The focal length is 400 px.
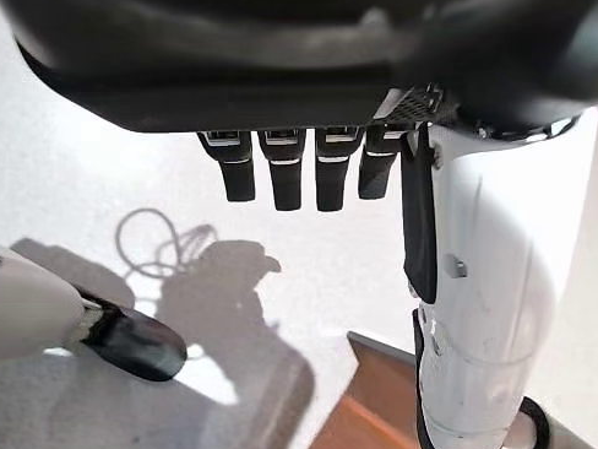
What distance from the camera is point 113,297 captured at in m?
0.453

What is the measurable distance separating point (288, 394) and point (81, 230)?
0.316 meters

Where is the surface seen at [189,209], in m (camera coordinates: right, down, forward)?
(-0.137, -0.018, 0.500)

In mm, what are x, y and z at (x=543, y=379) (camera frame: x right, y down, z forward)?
(383, 243, 603)

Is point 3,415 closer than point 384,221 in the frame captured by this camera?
Yes

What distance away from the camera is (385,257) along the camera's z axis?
0.574 metres

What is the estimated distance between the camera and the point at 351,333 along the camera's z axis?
53.1 centimetres

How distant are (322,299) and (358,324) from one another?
62mm

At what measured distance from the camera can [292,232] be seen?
0.538 meters

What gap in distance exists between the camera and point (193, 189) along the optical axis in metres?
0.506

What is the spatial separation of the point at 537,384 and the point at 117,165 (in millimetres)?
679

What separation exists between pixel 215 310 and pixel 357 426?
241mm

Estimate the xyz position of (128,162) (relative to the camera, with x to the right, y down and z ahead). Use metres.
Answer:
(-0.208, -0.075, 0.488)

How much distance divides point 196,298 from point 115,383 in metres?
0.124

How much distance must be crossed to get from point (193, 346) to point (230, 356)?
47 millimetres

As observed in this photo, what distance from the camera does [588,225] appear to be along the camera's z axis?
2.229ft

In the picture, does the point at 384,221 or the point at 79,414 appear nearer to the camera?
the point at 79,414

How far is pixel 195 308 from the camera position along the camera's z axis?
1.573 ft

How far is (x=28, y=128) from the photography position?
0.461 meters

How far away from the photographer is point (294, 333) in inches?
20.13
